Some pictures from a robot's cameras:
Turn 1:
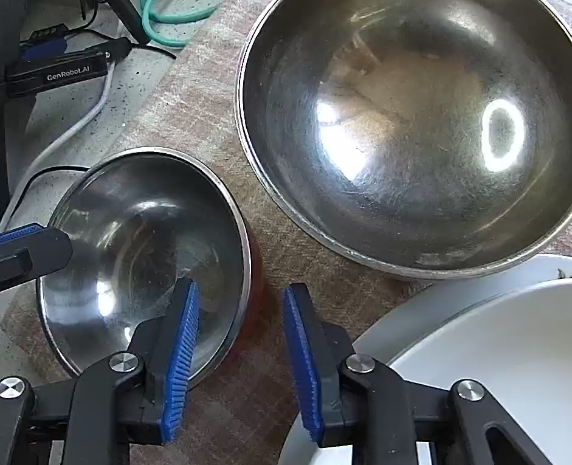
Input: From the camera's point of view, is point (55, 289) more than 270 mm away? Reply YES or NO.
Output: NO.
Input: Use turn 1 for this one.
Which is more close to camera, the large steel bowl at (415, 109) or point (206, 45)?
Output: The large steel bowl at (415, 109).
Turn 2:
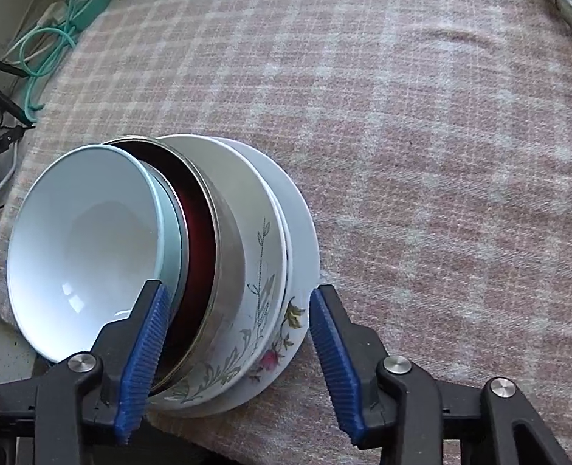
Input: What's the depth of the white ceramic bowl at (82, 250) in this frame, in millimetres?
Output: 182 mm.
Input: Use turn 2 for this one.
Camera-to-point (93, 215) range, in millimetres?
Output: 180 mm.
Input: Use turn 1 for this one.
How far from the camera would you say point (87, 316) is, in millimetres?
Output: 161 mm.
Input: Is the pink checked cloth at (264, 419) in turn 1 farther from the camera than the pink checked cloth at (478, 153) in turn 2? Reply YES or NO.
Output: NO.
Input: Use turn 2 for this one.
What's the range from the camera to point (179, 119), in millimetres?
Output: 315 mm.
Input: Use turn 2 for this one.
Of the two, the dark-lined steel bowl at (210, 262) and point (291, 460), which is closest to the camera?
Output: The dark-lined steel bowl at (210, 262).
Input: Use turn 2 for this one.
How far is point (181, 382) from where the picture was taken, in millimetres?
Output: 204 mm.
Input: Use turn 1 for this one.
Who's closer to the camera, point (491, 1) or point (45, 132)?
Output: Point (491, 1).
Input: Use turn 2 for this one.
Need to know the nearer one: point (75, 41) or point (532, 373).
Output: Point (532, 373).
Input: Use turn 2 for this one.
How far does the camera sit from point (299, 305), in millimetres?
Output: 222 mm.
